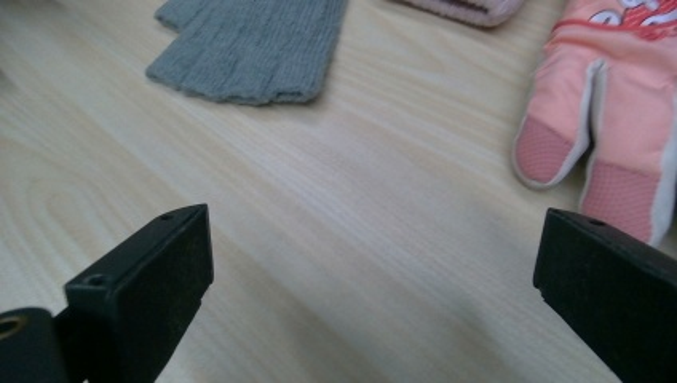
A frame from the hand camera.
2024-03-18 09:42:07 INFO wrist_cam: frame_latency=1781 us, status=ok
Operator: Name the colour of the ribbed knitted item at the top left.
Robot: Bluish grey
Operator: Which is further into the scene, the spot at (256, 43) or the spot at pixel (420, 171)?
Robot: The spot at (256, 43).
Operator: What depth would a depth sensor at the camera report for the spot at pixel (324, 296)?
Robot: 124 millimetres.
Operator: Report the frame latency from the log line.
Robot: The frame latency is 1781 us.
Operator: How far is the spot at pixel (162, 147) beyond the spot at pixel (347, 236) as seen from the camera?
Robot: 26 millimetres.
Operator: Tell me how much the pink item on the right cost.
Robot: I can't tell its price from the photo.
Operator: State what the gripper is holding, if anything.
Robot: Nothing
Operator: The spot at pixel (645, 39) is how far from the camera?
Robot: 137 millimetres.
